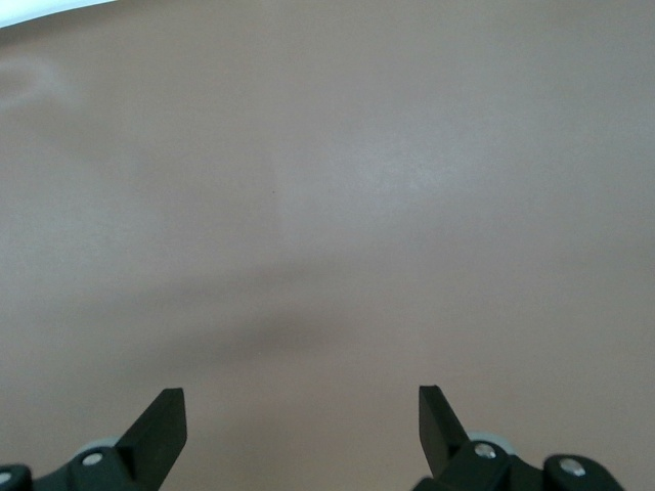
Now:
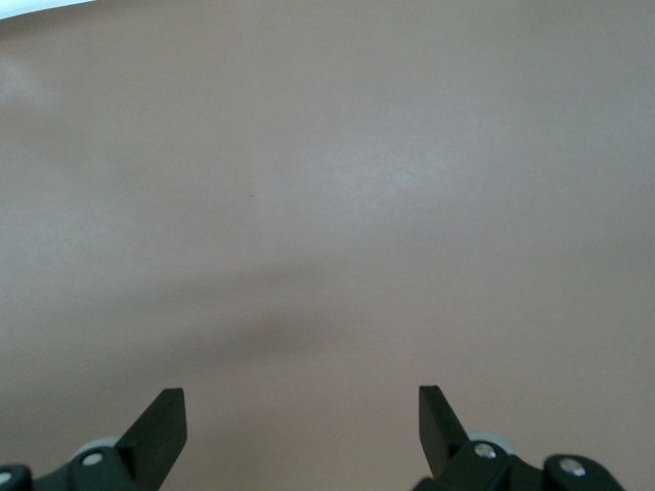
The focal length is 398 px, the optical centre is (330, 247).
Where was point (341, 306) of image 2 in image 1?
[362, 302]
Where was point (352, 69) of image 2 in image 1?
[375, 64]
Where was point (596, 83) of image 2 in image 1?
[625, 77]
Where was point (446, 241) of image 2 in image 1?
[469, 238]
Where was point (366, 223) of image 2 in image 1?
[388, 219]
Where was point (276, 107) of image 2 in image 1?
[299, 104]
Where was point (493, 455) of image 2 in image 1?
on the gripper
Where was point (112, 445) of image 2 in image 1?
on the gripper
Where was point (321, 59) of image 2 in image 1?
[344, 55]
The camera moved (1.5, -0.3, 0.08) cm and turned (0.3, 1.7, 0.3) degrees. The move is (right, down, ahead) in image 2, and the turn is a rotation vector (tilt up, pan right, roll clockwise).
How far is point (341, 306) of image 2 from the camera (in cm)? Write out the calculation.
In image 1: (362, 302)
Lens distortion: small
Without the rotation = (362, 302) rotated by (-0.3, -1.7, -0.3) degrees = (350, 304)
Parallax in x = 350 − 341 = 9 px, too small to triangulate
Estimated depth ≈ 59.5 cm
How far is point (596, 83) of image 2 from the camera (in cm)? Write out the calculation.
In image 1: (625, 77)
Lens distortion: small
Without the rotation = (625, 77) rotated by (-0.3, -1.7, -0.3) degrees = (606, 82)
Parallax in x = 606 − 596 = 10 px
Pixels from centre = 606 − 330 = 276 px
Depth = (focal length × move right − pixels from centre × move ahead) / parallax = (398 × 1.5 − 276 × 0.08) / 10 = (597 − 22.08) / 10 = 574.92 / 10 = 57.5 cm
